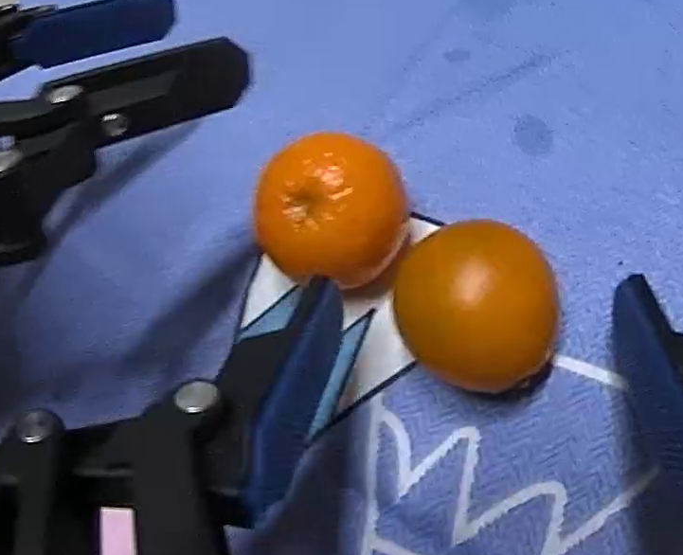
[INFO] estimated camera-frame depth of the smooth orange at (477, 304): 0.112 m
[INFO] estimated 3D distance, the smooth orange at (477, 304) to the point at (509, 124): 0.081 m
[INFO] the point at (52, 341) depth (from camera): 0.197 m
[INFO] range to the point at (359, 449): 0.137 m
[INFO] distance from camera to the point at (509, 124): 0.169 m
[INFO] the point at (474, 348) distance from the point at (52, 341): 0.158 m
